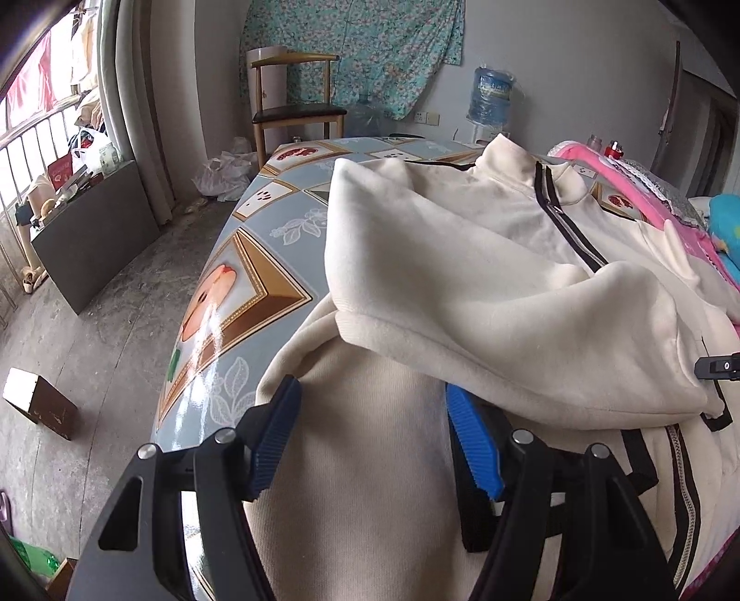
Give the pixel coordinates of the patterned table. Answer: (259, 258)
How far away does the wooden chair sit from the point where this was shot? No need to be exact. Say it as you would aloud. Answer: one hundred one centimetres
Estimate, in the real 3D scene, the distance from the surface at (298, 77) to the surface at (366, 322). No need to be exact. Say it as you would aloud. Answer: one hundred ninety-two centimetres
Depth estimate for the surface at (386, 343), please. No need to be exact. Say it as you would aloud. Answer: eleven centimetres
